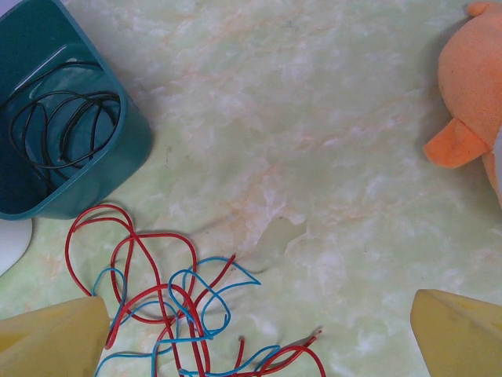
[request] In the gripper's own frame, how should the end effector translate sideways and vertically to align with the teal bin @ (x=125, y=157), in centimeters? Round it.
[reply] 12 cm left, 2 cm down
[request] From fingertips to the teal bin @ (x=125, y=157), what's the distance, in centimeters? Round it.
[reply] Approx. 24 cm
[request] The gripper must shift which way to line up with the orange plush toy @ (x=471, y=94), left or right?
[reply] Right
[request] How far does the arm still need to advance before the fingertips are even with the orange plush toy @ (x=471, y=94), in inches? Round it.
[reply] Approx. 6 in
